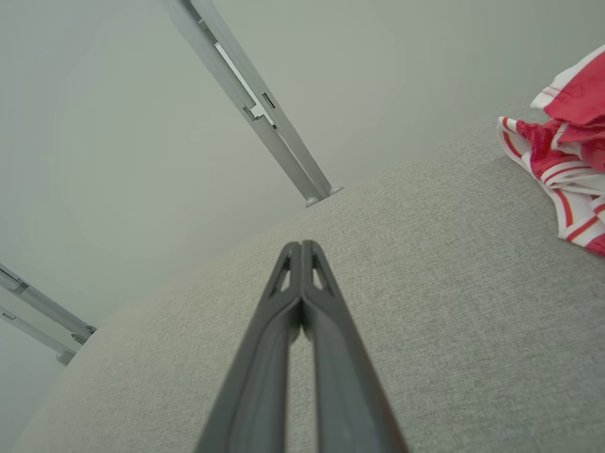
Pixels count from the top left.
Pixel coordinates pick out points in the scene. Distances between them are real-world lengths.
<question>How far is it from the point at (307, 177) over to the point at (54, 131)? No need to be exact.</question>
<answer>Close to 25 in.</answer>
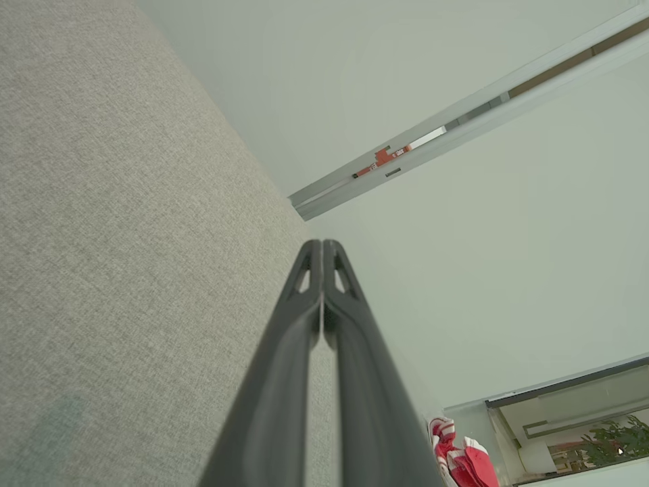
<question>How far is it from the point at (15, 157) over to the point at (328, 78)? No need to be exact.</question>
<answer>Close to 23 in.</answer>
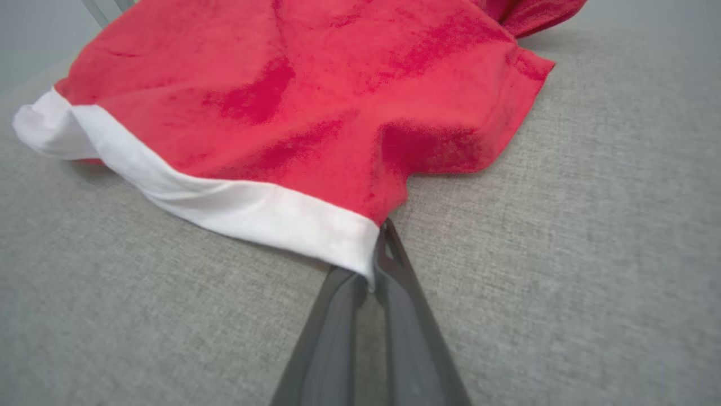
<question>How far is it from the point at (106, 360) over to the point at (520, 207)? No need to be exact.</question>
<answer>Close to 6 in.</answer>
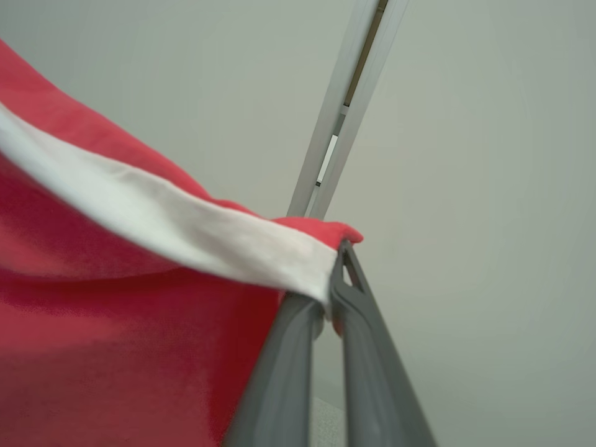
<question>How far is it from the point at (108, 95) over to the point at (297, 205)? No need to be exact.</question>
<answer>Close to 21 in.</answer>
